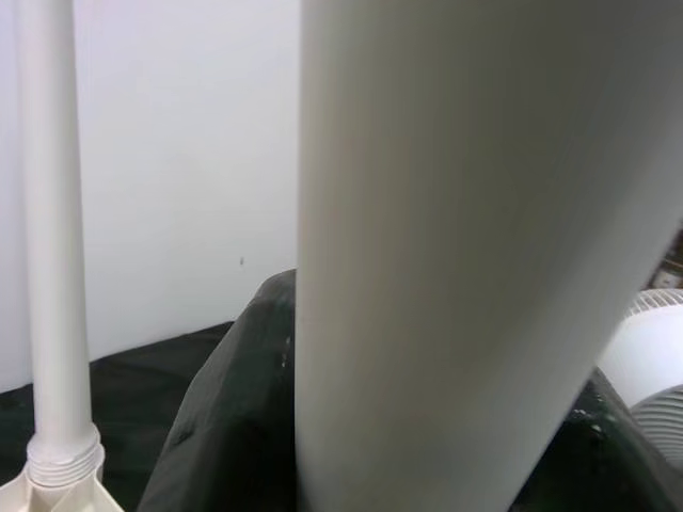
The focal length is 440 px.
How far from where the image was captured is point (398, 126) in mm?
69

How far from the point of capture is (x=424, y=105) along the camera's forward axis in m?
0.065

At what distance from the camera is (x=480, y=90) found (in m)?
0.060

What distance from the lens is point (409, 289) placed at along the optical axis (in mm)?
71

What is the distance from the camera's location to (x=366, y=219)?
0.239 feet

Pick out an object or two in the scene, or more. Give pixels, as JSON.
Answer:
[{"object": "white fan", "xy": [651, 362]}]

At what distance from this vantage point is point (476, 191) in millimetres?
65

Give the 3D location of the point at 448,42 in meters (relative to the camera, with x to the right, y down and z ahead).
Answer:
(0.015, -0.031, 0.062)

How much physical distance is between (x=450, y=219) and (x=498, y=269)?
0.038 feet

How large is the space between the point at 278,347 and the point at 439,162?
0.125ft

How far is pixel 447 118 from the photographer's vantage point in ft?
0.207

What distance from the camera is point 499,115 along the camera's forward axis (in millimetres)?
61

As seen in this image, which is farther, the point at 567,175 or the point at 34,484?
the point at 34,484

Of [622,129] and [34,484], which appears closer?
[622,129]

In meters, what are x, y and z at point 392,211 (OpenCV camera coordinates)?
(0.008, -0.007, 0.070)

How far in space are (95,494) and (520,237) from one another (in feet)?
1.575

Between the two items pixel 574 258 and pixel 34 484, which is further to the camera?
pixel 34 484
